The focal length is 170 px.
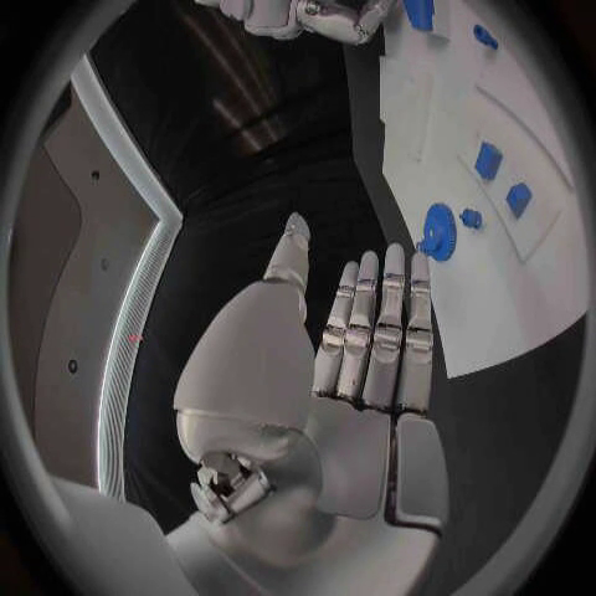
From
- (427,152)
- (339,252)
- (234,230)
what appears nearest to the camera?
(427,152)

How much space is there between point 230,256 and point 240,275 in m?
0.171

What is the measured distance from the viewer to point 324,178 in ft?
3.384

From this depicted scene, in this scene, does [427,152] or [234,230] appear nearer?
[427,152]

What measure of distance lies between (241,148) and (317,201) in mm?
749

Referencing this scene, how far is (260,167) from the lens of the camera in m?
1.200

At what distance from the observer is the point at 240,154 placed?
1.123 meters

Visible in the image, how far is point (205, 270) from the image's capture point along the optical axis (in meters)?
1.077

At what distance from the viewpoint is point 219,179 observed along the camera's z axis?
128.7 cm

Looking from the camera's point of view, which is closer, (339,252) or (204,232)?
(339,252)

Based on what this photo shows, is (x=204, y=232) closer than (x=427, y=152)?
No

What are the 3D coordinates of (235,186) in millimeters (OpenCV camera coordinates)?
(-587, -809, 1333)

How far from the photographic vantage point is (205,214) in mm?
1361

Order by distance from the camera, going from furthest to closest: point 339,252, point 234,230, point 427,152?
1. point 234,230
2. point 339,252
3. point 427,152

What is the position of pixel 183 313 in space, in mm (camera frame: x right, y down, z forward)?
(-825, 87, 1015)

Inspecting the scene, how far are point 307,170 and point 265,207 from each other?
392 millimetres

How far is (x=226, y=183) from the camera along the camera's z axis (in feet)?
4.311

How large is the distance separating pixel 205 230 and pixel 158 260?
606 millimetres

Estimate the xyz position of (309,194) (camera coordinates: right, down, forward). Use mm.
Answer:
(63, -541, 1014)

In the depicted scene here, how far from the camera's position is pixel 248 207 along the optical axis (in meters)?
1.152

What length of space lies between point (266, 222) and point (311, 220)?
1.003 ft

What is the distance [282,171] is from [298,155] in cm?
17.1

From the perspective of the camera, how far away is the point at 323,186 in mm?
1005
